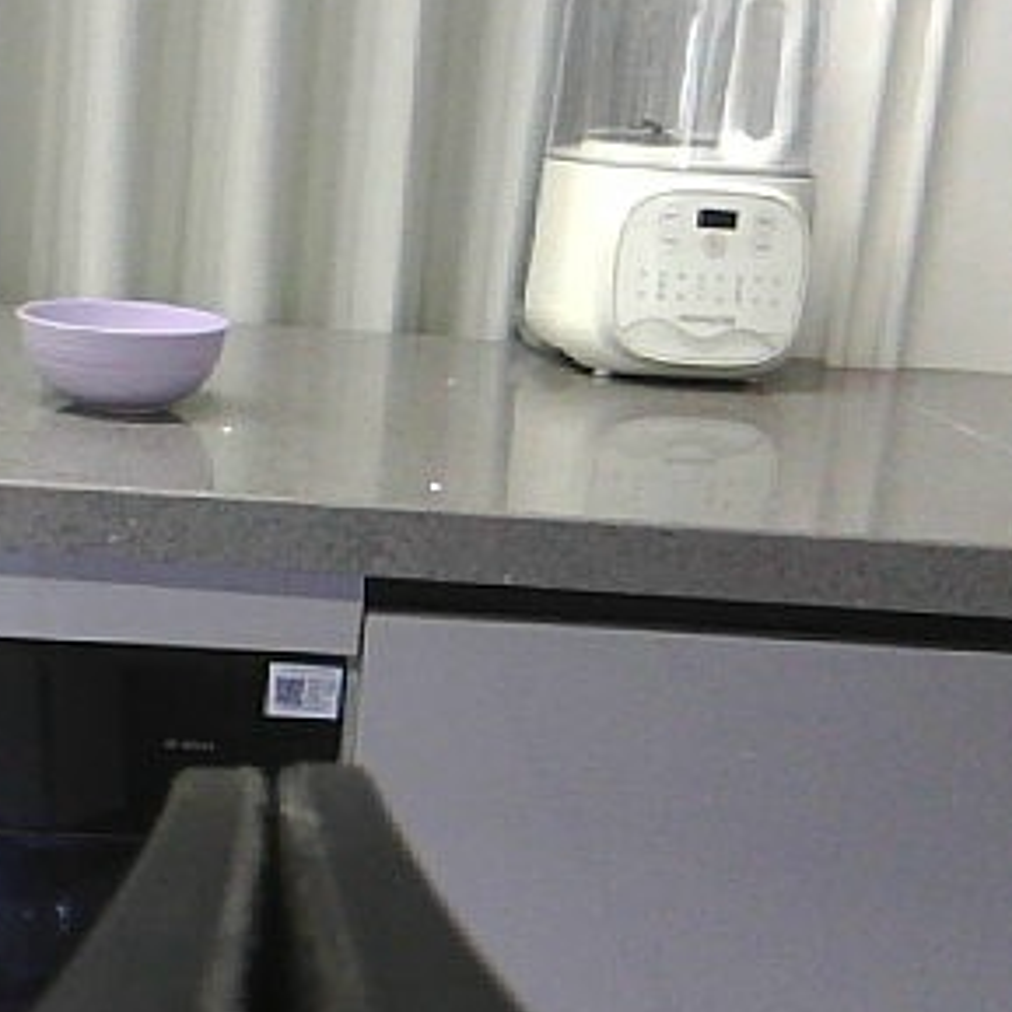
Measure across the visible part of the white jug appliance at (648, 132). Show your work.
Actual size ≈ 20.3 cm
Edge pixels: (553, 123), (807, 148)
Size in the image = √((807 - 553)² + (148 - 123)²) = 255 px
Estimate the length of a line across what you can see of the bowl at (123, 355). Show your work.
Actual size ≈ 11.7 cm
Edge pixels: (29, 355), (218, 355)
Size in the image = 218 - 29 = 189 px
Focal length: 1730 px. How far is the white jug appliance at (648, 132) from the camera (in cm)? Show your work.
Distance = focal length · actual size / size in the image = 1730 · 20.3 / 255 = 137.7 cm
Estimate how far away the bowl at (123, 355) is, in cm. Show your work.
Distance = focal length · actual size / size in the image = 1730 · 11.7 / 189 = 107.1 cm
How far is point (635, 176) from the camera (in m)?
1.32
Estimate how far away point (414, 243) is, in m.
1.50
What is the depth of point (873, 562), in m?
0.93
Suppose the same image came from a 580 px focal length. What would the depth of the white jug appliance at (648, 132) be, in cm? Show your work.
Distance = focal length · actual size / size in the image = 580 · 20.3 / 255 = 46.2 cm
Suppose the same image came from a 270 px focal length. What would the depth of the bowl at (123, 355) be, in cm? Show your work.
Distance = focal length · actual size / size in the image = 270 · 11.7 / 189 = 16.7 cm
